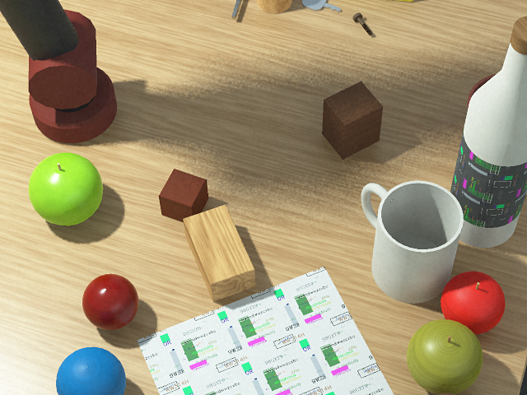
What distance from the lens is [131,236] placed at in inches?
47.80

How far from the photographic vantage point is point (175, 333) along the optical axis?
114.8 centimetres

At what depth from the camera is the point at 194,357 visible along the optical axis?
113.3 centimetres

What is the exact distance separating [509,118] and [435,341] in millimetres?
220

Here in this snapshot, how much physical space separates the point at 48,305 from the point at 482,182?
1.508ft

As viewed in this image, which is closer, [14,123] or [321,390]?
[321,390]

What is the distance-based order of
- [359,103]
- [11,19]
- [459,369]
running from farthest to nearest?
[359,103] > [11,19] > [459,369]

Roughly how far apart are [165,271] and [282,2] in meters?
0.39

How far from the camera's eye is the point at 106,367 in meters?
1.06

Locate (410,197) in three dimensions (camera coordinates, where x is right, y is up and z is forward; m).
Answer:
(0.149, 0.000, 1.143)

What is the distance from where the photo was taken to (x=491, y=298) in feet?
3.62

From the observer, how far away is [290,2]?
1388mm

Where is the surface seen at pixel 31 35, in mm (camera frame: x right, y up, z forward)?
(-237, 166, 1157)

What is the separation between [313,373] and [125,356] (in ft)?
0.62

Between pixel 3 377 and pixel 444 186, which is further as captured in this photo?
pixel 444 186

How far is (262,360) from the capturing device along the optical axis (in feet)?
3.71

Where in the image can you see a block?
[219, 253]

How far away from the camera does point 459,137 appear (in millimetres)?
1280

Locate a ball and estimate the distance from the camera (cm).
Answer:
(110, 302), 111.0 cm
